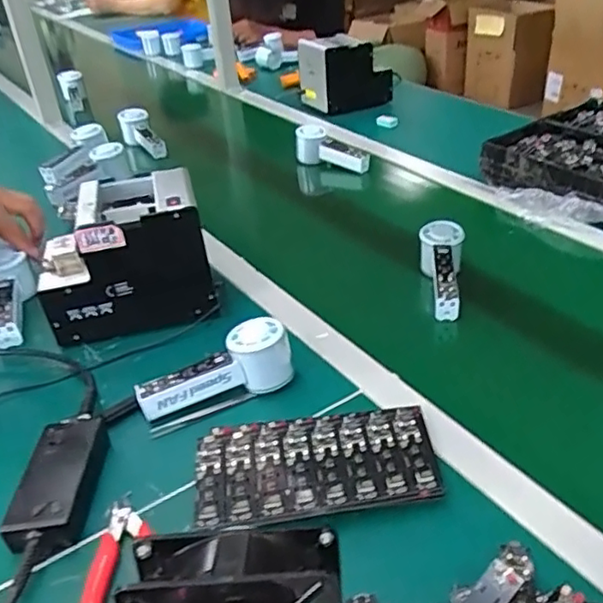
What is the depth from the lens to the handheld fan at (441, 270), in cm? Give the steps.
Edge pixels: (441, 219), (441, 321)
True span across the view ≈ 12.9 cm
Apparent span = 321 - 219 = 102 px
Focal length ≈ 620 px
Depth = focal length · true span / apparent span = 620 · 12.9 / 102 = 78.4 cm
